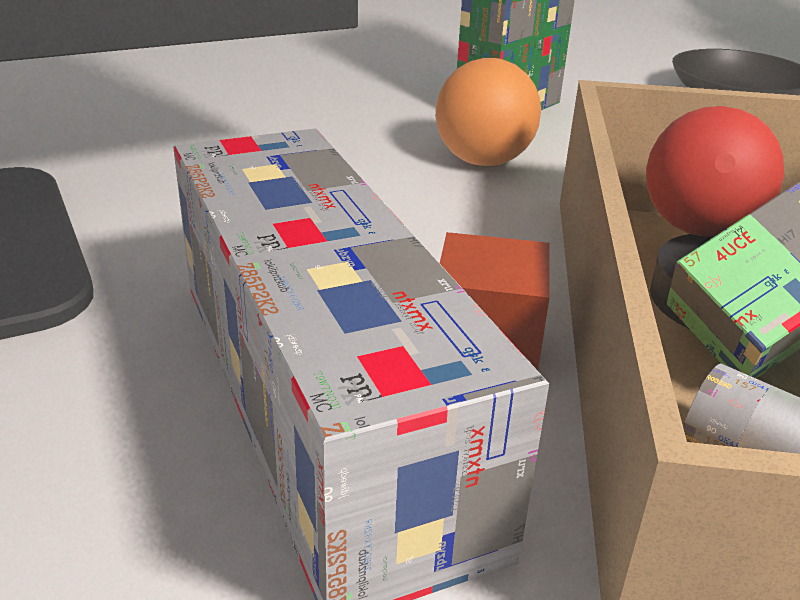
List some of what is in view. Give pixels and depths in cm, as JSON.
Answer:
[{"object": "bowl", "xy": [737, 71], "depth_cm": 69.3}]

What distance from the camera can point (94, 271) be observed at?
1.341 ft

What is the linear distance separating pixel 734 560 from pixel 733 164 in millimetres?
216

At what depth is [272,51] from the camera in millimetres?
733

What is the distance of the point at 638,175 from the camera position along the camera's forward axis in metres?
0.47

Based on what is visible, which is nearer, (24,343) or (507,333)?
(507,333)

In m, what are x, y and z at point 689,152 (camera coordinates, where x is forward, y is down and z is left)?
(0.383, -0.069, -0.135)

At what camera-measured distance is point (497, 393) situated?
0.22m

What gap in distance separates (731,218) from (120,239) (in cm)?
30.8

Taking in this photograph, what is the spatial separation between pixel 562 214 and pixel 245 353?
0.25 meters

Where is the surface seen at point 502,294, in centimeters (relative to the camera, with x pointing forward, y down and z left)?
(32.1, -0.2, -4.0)

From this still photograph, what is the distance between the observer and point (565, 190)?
1.533 ft

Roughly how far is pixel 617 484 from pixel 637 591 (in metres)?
0.03

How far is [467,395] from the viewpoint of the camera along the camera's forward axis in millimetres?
219

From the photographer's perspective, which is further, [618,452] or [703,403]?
[703,403]

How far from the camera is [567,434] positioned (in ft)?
1.05

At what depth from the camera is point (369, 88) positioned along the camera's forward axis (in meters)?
0.66

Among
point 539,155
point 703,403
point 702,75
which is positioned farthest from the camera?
point 702,75
